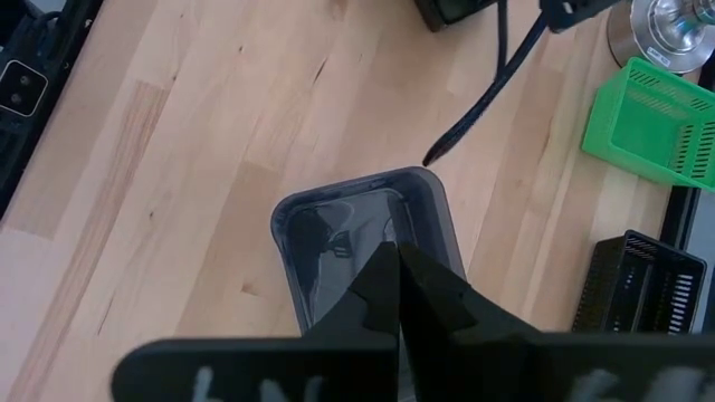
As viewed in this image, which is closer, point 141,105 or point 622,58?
point 141,105

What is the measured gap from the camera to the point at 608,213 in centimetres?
46.3

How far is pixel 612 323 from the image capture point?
0.443 m

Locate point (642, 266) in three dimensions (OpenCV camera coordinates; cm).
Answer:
(35.4, 8.0, 44.5)

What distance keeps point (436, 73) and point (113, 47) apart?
35.1 cm

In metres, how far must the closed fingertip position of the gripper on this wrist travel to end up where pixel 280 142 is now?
0.310

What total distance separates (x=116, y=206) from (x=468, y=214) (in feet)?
1.232

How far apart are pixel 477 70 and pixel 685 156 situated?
28.4 cm

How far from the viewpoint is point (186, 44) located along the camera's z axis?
0.383 metres

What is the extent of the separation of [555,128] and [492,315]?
0.469 m

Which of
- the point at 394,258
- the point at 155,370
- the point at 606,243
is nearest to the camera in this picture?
the point at 155,370

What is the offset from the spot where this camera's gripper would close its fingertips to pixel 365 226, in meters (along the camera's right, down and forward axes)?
(-0.003, 0.007, 0.274)

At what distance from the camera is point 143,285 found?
35.4cm

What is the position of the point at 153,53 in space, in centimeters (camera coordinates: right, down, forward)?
(-21.4, -15.6, 37.6)

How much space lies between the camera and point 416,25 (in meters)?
0.433

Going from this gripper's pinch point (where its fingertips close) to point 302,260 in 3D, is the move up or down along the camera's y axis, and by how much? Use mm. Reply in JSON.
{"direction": "down", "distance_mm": 41}

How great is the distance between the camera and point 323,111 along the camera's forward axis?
1.325ft

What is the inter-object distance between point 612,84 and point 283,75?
0.387 metres

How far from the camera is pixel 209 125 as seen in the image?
38.0 centimetres

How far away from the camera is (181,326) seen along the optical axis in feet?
1.173

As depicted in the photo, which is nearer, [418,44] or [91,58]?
[91,58]

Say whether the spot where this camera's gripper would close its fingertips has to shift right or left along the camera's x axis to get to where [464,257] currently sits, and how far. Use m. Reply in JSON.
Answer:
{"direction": "right", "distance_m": 0.113}

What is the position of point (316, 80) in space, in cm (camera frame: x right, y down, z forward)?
(-4.7, -13.6, 40.5)

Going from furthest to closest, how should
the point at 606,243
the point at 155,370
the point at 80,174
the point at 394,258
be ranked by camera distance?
the point at 606,243 > the point at 80,174 > the point at 394,258 > the point at 155,370

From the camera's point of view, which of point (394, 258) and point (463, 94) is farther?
point (463, 94)

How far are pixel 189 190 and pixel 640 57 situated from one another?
56.1 centimetres

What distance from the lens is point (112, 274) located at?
0.349 meters
